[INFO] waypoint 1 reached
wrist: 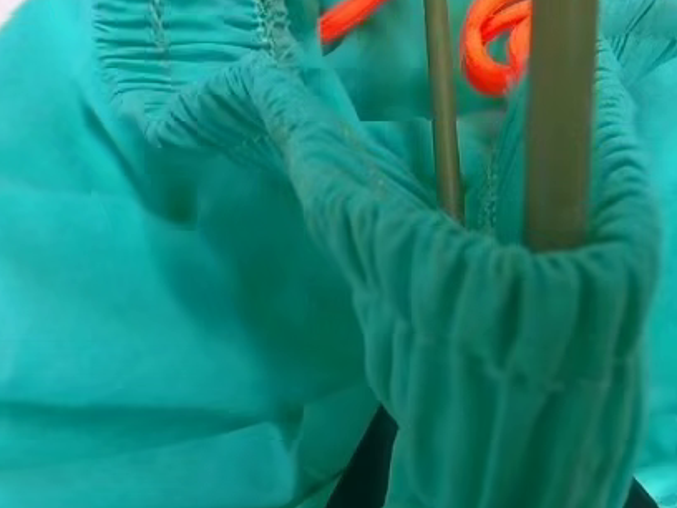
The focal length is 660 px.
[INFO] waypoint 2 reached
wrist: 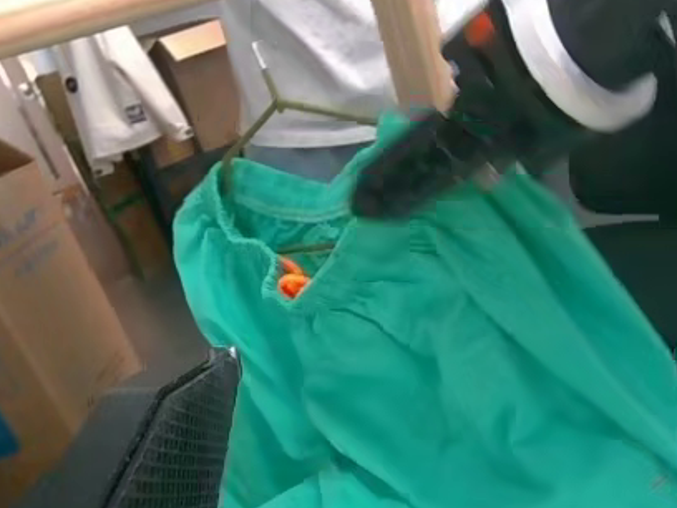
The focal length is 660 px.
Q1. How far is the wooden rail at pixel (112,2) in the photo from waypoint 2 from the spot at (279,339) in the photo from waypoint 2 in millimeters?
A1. about 189 millimetres

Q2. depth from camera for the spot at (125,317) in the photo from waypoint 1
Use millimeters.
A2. about 104 millimetres

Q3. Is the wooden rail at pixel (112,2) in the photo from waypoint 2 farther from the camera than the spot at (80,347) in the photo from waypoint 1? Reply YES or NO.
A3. YES

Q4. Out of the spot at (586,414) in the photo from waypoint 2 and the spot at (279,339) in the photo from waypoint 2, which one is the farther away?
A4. the spot at (279,339) in the photo from waypoint 2

